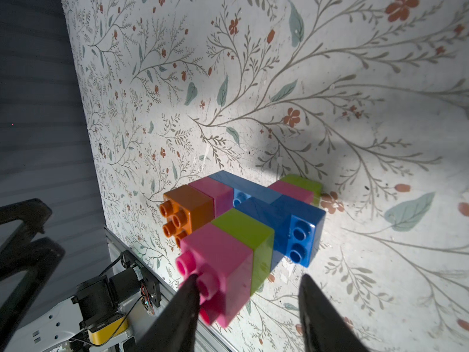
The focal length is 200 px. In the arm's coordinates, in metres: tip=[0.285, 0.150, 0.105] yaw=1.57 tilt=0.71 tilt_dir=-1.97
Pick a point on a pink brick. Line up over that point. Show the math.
Pink brick: at (222, 262)
Where the gripper would land: (253, 284)
Offset right in the image ≈ -0.007 m
Offset up in the image ≈ 0.014 m
Image right, in the arm's axes = (cos(yaw), sin(yaw)) = (cos(1.57), sin(1.57)) = (0.001, 1.000)
Image up, in the arm's axes = (-sin(yaw), cos(yaw)) = (-1.000, 0.001)
Move = offset right · image right + offset up · image up = -0.007 · (0.001, 1.000) + 0.014 · (-1.000, 0.001) = (-0.014, -0.007) m
New position = tip + move = (0.285, 0.150) + (-0.014, -0.007) = (0.271, 0.143) m
Distance to move = √((-0.014)² + (-0.007)²) = 0.016 m
Lined up already (within 0.02 m)? 0.016 < 0.02, so yes
